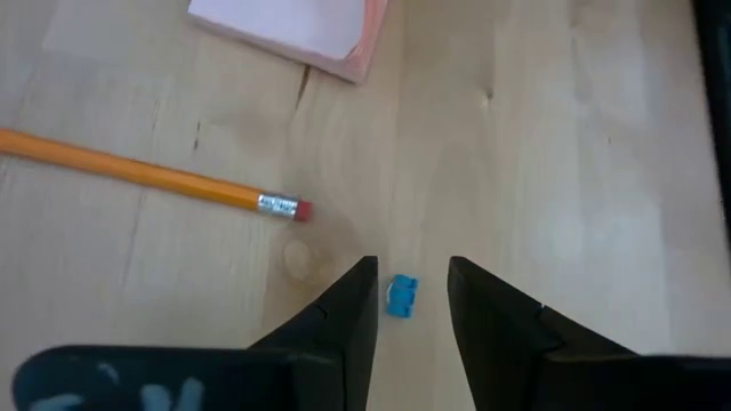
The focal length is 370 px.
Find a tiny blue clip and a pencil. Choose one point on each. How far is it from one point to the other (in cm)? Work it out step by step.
Tiny blue clip: at (404, 284), depth ≈ 14.7 cm
Pencil: at (21, 144), depth ≈ 12.4 cm
Gap in the image plane ≈ 14.2 cm
Depth gap = 14.7 - 12.4 = 2.3 cm
Total distance = √(gap in the image plane² + depth gap²) = √(14.2² + 2.3²) = 14.4 cm
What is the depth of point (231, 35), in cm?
15.4
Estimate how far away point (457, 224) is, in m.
0.161
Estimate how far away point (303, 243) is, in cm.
14.3
